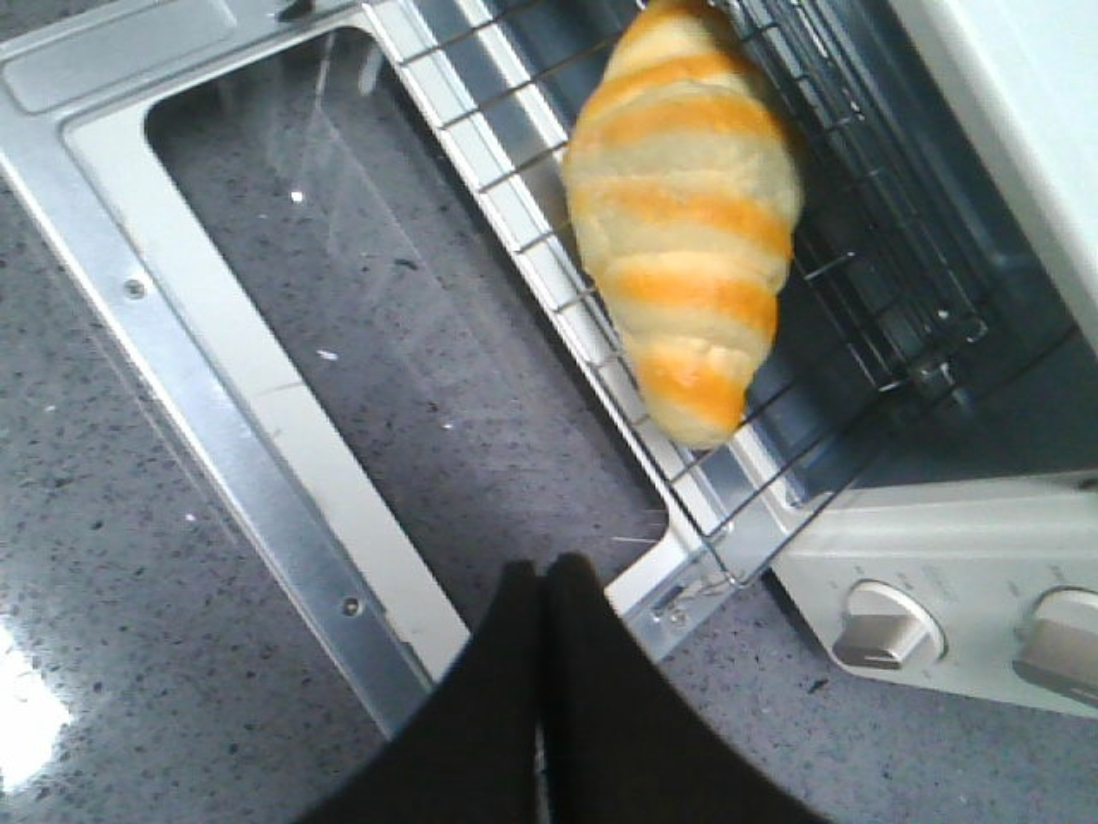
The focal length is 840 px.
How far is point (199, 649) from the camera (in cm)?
27.7
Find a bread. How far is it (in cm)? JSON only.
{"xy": [680, 172], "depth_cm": 25.2}
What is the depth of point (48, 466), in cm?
26.8
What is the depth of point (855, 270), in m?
0.39
